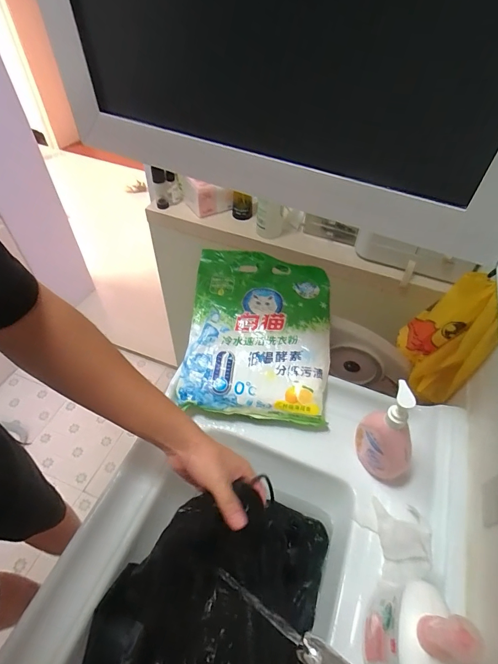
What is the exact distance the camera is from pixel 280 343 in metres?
0.64

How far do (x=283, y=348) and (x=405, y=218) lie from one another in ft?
1.04

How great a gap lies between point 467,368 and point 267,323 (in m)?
0.35

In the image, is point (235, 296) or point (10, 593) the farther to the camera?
point (10, 593)

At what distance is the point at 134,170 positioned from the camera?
2.34 m

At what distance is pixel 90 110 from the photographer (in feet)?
1.55

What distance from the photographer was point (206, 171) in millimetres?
454

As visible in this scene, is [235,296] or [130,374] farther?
[235,296]

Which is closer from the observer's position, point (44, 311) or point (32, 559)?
point (44, 311)

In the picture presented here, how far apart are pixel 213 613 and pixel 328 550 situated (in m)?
0.19

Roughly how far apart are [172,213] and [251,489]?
70.9 cm

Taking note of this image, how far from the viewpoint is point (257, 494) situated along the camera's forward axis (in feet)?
1.48

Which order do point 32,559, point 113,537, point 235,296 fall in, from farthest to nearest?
point 32,559 → point 235,296 → point 113,537

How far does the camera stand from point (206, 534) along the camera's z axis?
0.43 m

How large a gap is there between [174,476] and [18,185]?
54.99 inches

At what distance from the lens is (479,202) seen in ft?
1.11

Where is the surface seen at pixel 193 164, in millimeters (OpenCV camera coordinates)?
(-68, -209, 455)

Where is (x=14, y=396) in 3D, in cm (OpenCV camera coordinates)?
(-97.1, 27.0, 149.6)

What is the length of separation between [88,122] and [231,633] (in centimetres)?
67.6

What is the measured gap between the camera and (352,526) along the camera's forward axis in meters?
0.52

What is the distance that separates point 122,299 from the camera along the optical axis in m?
1.96

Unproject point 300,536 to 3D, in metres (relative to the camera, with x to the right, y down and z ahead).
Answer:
(0.079, 0.315, 0.539)

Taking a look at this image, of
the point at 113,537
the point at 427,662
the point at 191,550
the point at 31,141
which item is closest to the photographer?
the point at 427,662
